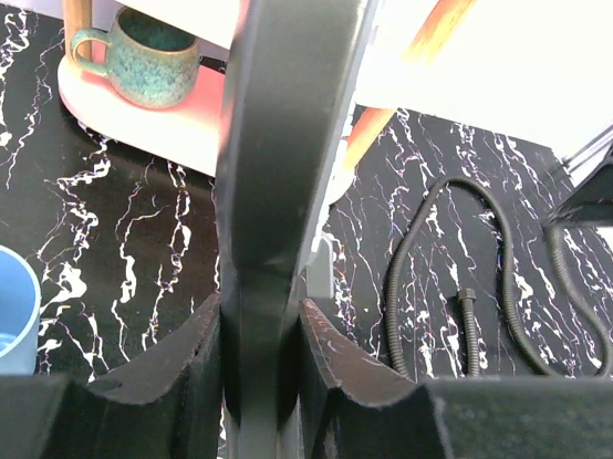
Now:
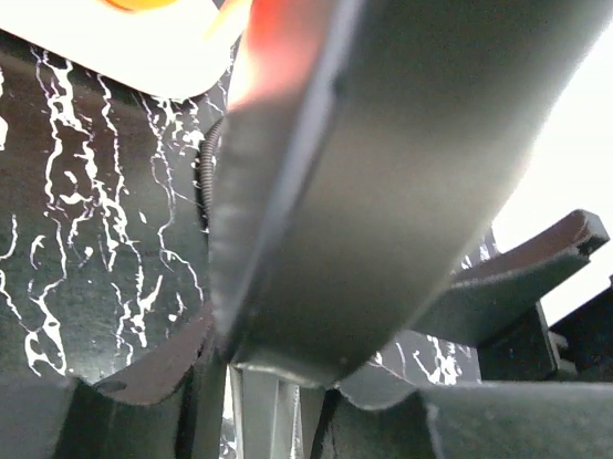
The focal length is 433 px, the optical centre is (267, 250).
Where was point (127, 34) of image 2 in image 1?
hidden
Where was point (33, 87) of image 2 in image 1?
[209, 206]
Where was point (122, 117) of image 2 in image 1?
hidden
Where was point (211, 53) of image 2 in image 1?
[339, 172]
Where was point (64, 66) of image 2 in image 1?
hidden
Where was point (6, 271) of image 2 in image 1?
hidden
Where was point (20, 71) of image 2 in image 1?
[201, 196]
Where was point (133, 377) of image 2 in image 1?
on the gripper
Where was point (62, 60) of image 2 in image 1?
hidden
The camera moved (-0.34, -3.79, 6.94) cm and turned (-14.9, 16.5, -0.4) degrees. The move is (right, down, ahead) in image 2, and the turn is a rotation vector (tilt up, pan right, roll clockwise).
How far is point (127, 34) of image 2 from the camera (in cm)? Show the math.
Match in image 1: hidden, so can't triangulate
Depth by eye ~ 41.4 cm
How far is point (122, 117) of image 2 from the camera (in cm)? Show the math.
Match in image 1: hidden, so can't triangulate
Depth by eye ~ 41.5 cm
